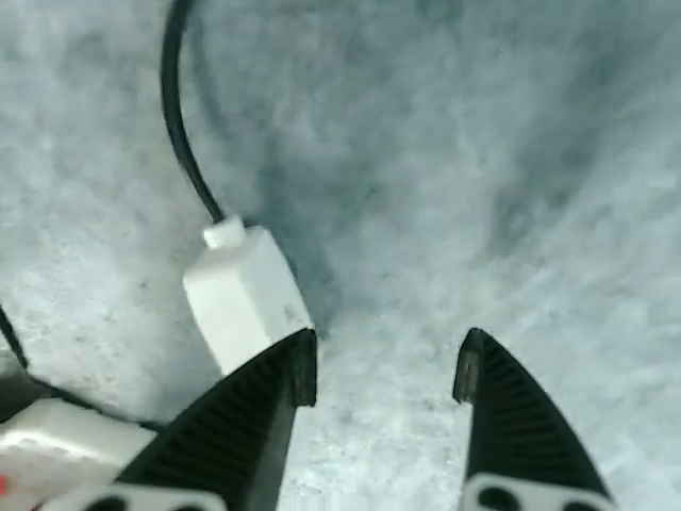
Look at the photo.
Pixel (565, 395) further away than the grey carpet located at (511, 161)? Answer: yes
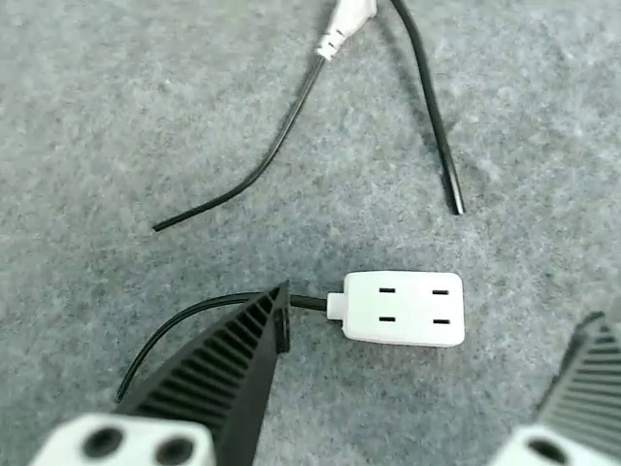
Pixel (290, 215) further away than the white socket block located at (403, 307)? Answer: yes
